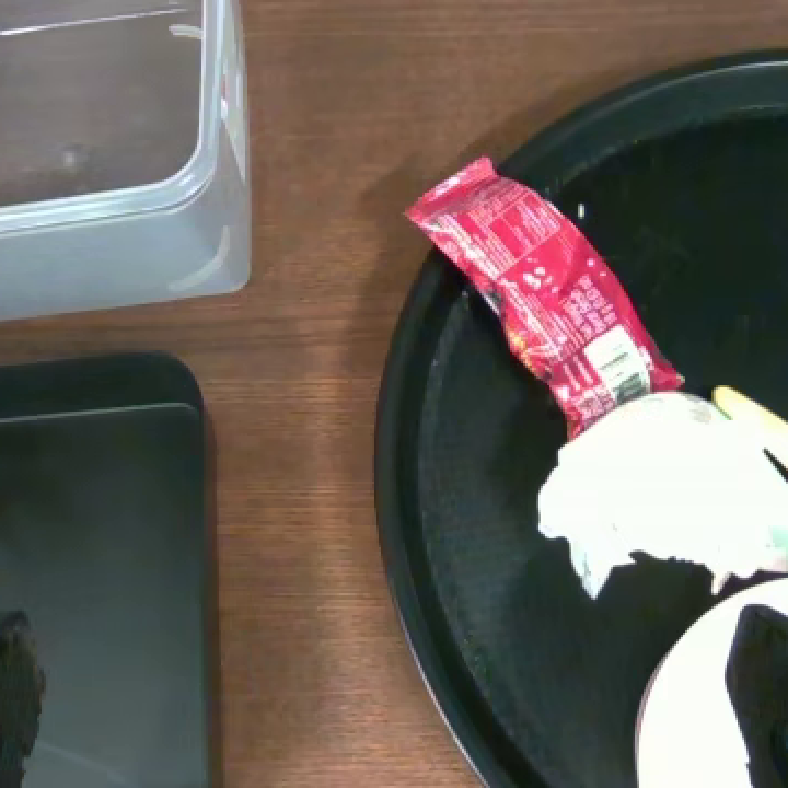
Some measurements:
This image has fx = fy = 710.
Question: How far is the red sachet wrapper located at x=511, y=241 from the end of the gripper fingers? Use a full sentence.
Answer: The separation between the fingertips and the red sachet wrapper located at x=511, y=241 measures 0.208 metres.

